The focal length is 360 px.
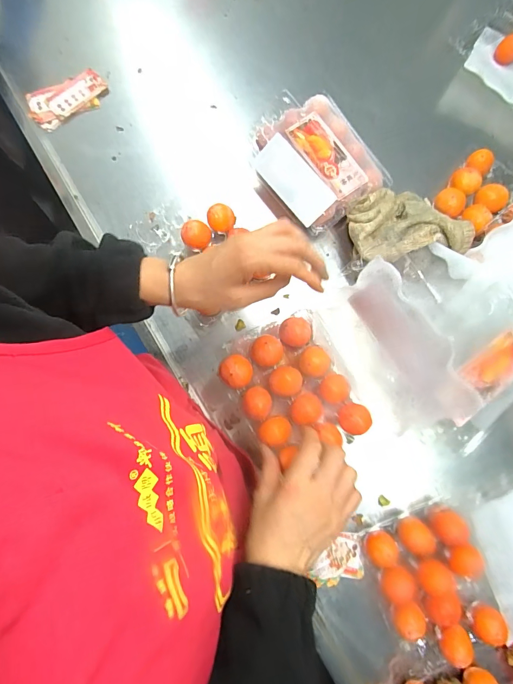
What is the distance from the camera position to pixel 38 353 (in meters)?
0.215

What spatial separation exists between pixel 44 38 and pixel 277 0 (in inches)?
16.95

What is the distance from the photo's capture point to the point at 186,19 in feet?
2.097

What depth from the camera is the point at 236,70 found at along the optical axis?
0.630 metres

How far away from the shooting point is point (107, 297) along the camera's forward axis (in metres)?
0.331

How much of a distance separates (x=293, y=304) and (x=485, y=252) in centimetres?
28.3

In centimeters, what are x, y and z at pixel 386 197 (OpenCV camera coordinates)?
(18.7, -20.7, 51.8)

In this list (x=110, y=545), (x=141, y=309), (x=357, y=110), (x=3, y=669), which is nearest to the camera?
(x=3, y=669)

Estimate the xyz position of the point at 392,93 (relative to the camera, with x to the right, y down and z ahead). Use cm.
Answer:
(24.1, -44.1, 64.1)

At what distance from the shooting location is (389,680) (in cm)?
49.1

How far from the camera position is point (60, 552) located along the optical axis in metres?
0.146

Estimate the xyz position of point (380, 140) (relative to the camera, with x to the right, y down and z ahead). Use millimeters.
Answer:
(216, -351, 629)

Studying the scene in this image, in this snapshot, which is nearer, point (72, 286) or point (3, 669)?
point (3, 669)

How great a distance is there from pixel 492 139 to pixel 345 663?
876 mm

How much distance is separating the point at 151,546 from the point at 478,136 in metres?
0.826

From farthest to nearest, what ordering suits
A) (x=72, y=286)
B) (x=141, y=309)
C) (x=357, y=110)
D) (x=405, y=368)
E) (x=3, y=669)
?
(x=357, y=110), (x=405, y=368), (x=141, y=309), (x=72, y=286), (x=3, y=669)

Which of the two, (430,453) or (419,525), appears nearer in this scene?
(419,525)

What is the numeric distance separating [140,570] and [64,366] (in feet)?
0.404

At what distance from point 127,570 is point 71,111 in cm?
68.9

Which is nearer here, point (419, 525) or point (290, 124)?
point (419, 525)

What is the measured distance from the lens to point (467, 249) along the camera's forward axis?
1.634ft

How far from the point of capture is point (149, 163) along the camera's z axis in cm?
60.0

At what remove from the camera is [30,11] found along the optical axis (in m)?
0.641
